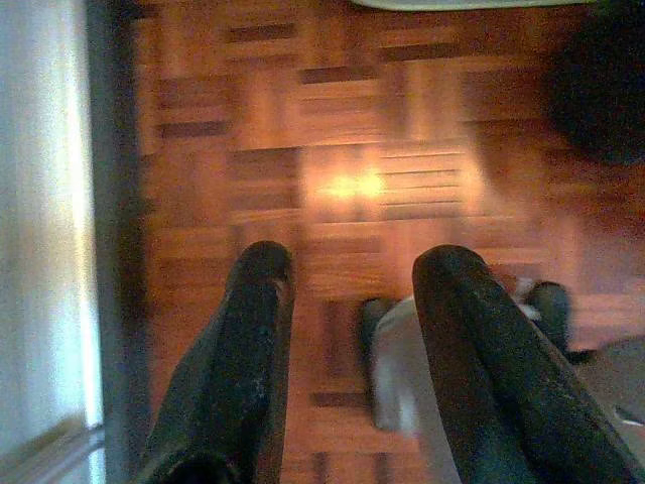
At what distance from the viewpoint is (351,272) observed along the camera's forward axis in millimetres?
646

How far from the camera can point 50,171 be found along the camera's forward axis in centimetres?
54.8

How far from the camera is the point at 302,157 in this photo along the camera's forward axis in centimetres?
64.8

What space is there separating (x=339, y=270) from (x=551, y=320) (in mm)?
328

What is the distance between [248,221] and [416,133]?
0.298 metres

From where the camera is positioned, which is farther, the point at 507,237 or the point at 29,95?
the point at 507,237

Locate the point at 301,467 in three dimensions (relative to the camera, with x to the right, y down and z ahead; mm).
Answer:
(-39, 364, 655)

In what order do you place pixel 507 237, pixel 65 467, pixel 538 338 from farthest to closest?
pixel 507 237
pixel 65 467
pixel 538 338

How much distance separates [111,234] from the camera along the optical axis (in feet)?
1.941

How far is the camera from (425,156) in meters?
0.638

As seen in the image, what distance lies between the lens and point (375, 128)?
640mm

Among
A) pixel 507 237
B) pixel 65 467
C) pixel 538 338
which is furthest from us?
pixel 507 237

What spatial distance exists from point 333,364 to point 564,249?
1.315 feet

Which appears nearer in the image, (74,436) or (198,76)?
(74,436)

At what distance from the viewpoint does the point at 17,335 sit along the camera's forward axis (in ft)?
1.663

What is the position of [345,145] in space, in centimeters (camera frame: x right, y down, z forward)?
(3.0, -14.9, 64.4)

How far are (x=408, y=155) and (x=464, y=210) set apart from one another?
12.1cm

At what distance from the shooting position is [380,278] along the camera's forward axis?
2.110 ft

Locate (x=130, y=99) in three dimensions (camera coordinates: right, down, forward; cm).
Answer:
(-31.0, -22.5, 64.8)

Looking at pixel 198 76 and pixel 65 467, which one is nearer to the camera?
pixel 65 467

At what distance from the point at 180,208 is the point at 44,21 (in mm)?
304

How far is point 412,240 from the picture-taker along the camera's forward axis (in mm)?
640

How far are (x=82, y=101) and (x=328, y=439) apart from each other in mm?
618
